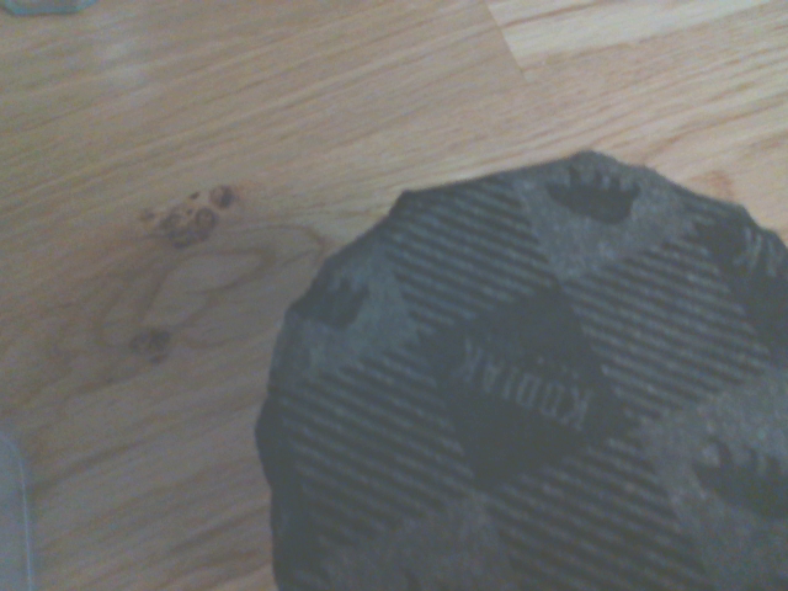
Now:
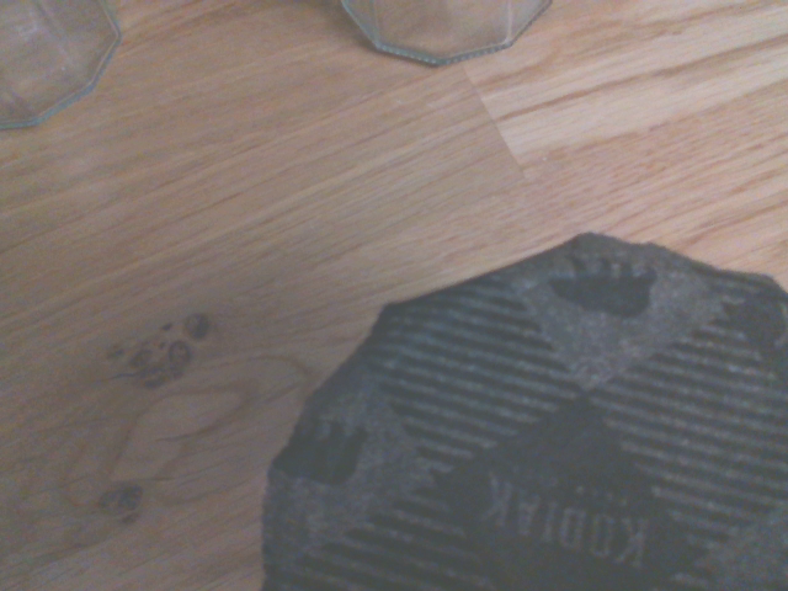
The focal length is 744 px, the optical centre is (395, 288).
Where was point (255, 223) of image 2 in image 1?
[276, 109]
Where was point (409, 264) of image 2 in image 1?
[416, 150]
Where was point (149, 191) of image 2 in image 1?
[179, 76]
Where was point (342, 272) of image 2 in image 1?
[355, 155]
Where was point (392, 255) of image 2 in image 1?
[400, 142]
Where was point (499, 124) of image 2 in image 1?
[503, 30]
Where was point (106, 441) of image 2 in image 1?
[138, 291]
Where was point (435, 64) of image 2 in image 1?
out of view
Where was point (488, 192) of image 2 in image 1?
[490, 91]
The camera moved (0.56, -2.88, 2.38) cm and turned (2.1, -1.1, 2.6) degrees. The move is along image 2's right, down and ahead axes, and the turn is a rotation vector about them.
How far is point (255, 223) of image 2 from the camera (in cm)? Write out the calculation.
Same point in image 1: (276, 109)
Lens distortion: small
Corrected for the turn = (276, 109) rotated by (-2.1, 1.1, -2.6) degrees = (284, 143)
Disparity in y = 143 - 223 = -80 px
Pixels from centre = 143 - 288 = -145 px
Depth = (focal length * move down - pixels from centre * move ahead) / disparity = (744 * (-2.88) - (-145) * 2.38) / (-80) = (-2142.72 - (-345.1)) / (-80) = -1797.62 / (-80) = 22.5 cm
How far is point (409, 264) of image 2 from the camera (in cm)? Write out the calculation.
Same point in image 1: (416, 150)
Lens distortion: small
Corrected for the turn = (416, 150) rotated by (-2.1, 1.1, -2.6) degrees = (424, 177)
Disparity in y = 177 - 264 = -87 px
Pixels from centre = 177 - 288 = -111 px
Depth = (focal length * move down - pixels from centre * move ahead) / disparity = (744 * (-2.88) - (-111) * 2.38) / (-87) = (-2142.72 - (-264.18)) / (-87) = -1878.54 / (-87) = 21.6 cm
